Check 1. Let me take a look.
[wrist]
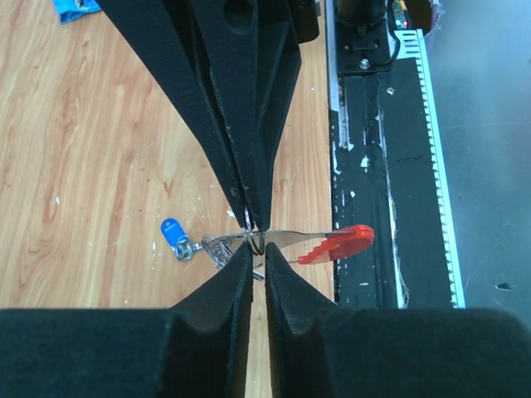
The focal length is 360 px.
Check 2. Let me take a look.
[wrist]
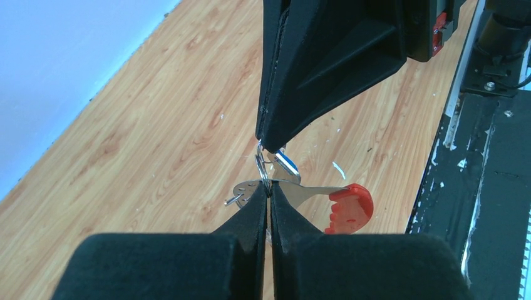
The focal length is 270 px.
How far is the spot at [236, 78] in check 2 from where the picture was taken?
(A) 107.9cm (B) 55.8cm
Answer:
(B) 55.8cm
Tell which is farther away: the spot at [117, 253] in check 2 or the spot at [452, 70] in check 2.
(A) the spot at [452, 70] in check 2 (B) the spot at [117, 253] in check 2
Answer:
(A) the spot at [452, 70] in check 2
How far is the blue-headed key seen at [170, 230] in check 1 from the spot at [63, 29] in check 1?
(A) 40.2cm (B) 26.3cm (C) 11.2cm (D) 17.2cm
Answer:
(A) 40.2cm
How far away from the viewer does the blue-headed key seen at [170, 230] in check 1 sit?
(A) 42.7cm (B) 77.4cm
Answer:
(A) 42.7cm
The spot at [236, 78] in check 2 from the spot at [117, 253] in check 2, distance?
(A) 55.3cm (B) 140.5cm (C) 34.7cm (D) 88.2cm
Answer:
(A) 55.3cm
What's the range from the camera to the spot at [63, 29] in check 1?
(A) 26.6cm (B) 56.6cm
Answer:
(B) 56.6cm
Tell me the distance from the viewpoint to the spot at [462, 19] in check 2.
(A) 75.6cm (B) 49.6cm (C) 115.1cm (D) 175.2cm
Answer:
(B) 49.6cm
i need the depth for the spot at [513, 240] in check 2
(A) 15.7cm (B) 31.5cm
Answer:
(B) 31.5cm
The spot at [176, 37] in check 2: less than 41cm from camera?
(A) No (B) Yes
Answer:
(A) No
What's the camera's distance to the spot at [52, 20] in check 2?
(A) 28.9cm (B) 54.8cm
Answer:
(B) 54.8cm
